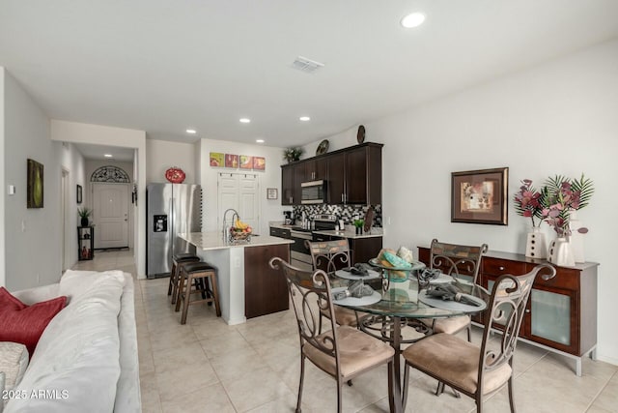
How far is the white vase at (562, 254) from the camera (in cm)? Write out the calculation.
Opposite edges: (563, 237), (563, 266)
Physical span: about 24.3 cm
Apparent span = 266 - 237 = 29 px
Focal length: about 300 px
Distance = focal length * physical span / apparent span = 300 * 24.3 / 29 = 251.4 cm
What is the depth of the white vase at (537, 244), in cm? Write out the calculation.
Opposite edges: (536, 226), (536, 259)
Physical span: about 29.8 cm
Apparent span = 259 - 226 = 33 px
Distance = focal length * physical span / apparent span = 300 * 29.8 / 33 = 270.9 cm
